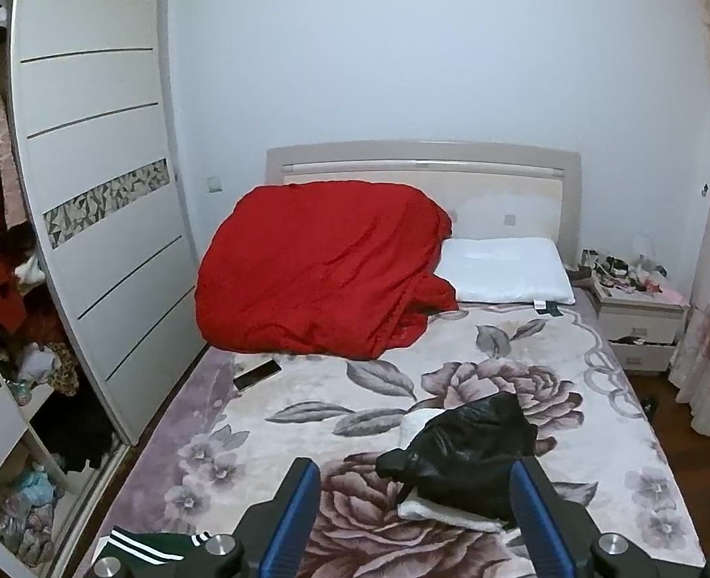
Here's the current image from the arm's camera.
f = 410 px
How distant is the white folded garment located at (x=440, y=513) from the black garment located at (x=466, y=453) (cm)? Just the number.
13.6

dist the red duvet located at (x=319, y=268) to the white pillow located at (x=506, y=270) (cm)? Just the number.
73.7

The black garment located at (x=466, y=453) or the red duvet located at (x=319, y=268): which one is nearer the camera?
black garment

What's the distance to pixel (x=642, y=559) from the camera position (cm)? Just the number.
6.1

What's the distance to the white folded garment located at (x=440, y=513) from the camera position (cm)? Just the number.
70.8

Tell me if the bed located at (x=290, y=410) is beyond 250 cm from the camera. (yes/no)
no

